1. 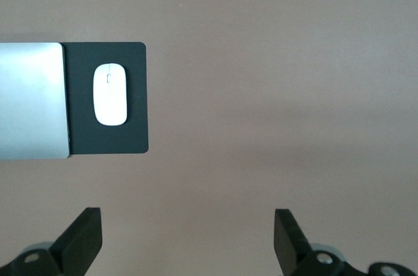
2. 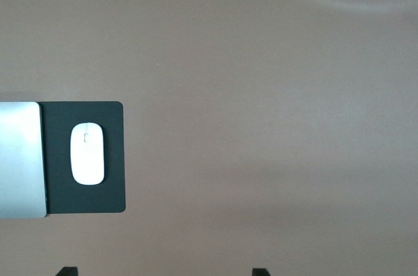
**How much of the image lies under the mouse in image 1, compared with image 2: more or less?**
More.

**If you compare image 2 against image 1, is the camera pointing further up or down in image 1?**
Down.

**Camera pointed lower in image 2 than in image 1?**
No.

